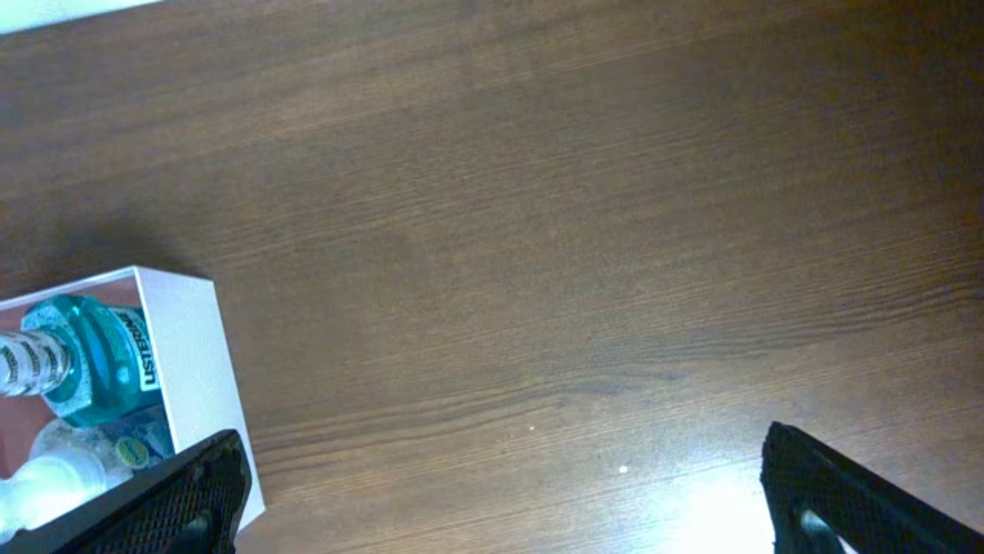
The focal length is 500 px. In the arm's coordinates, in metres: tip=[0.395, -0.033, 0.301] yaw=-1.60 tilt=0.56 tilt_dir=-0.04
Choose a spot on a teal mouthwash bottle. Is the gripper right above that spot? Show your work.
Teal mouthwash bottle: at (77, 360)
Where the gripper would land: (485, 370)
Error right in the image ≈ -0.229 m
Error up in the image ≈ 0.009 m
Image right, in the arm's axes = (cos(yaw), sin(yaw)) = (cos(-1.60), sin(-1.60)) = (-0.029, -1.000)
Image up, in the arm's axes = (-sin(yaw), cos(yaw)) = (1.000, -0.029)
Move = error right * image right + error up * image up = -0.229 * (-0.029, -1.000) + 0.009 * (1.000, -0.029) = (0.016, 0.229) m
Goal = tip + move = (0.395, -0.033) + (0.016, 0.229) = (0.411, 0.196) m
Length of the move = sqrt(0.016^2 + 0.229^2) = 0.230 m
Lined up (within 0.02 m)? 0.230 >= 0.02, so no
